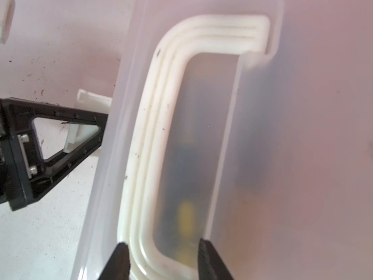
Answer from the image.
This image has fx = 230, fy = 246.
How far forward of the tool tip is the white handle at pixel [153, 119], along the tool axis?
0.042 m ahead.
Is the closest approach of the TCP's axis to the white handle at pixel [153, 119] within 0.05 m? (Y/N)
Y
